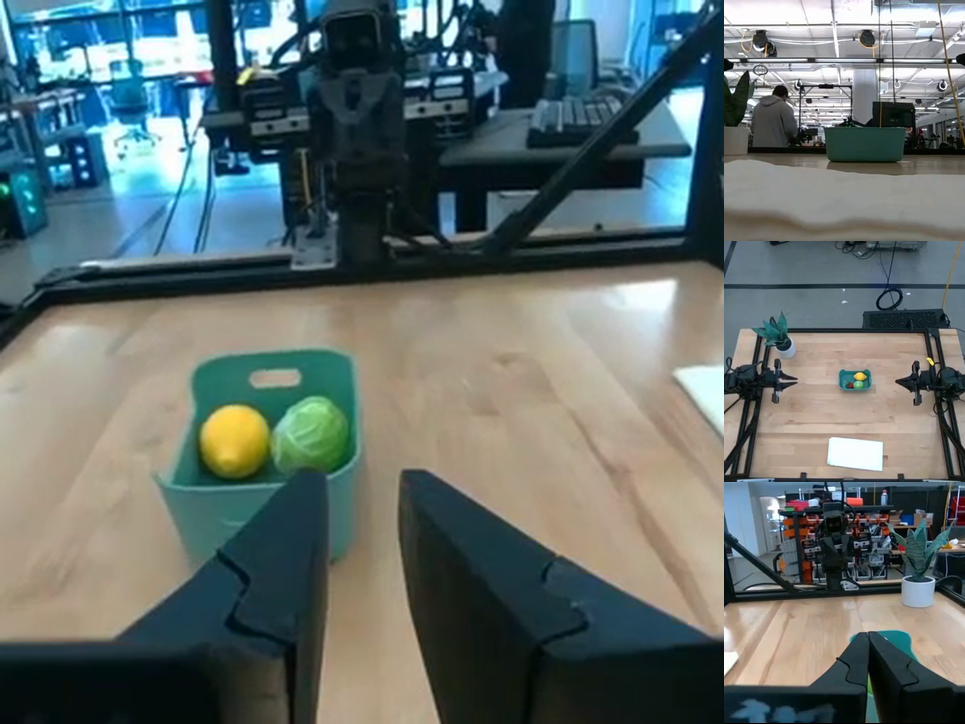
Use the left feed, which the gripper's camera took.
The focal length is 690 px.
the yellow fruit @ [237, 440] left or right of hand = left
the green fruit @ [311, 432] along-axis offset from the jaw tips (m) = 0.254
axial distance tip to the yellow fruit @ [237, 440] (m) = 0.261
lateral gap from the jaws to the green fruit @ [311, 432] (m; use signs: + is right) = -0.008
